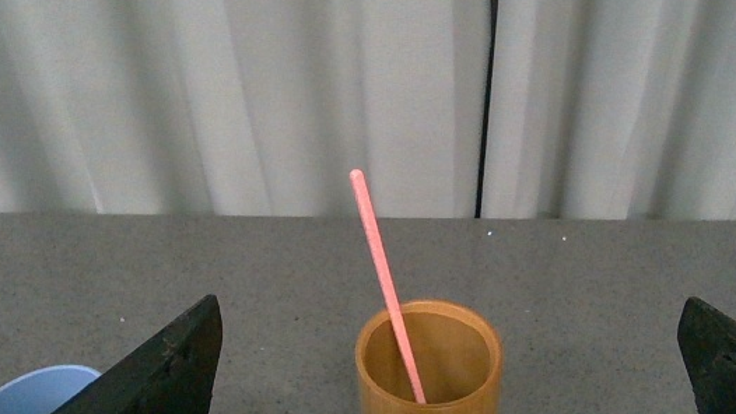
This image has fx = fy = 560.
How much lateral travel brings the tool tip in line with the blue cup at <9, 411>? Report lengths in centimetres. 23.1 cm left
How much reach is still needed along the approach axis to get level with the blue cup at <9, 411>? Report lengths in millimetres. Around 135 mm
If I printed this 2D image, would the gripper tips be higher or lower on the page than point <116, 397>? Higher
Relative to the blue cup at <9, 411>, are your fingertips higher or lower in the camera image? Higher
